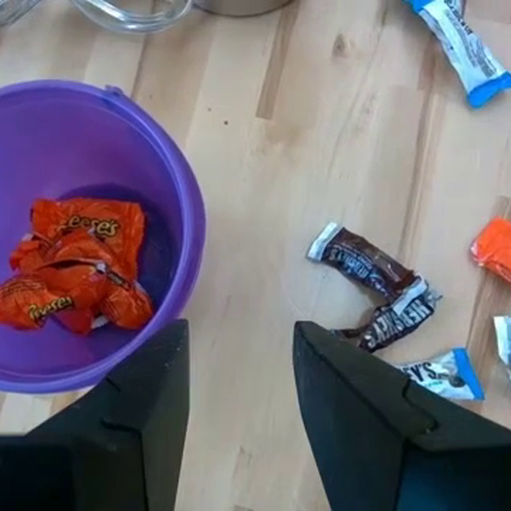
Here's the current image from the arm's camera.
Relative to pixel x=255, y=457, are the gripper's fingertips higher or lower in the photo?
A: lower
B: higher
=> B
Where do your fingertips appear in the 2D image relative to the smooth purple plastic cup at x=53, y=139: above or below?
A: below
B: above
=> A
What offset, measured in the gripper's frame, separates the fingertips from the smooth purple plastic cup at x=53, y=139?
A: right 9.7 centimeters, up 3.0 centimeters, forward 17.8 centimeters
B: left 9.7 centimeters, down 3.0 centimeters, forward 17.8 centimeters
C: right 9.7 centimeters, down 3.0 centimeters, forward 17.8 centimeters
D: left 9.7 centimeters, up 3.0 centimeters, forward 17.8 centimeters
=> D
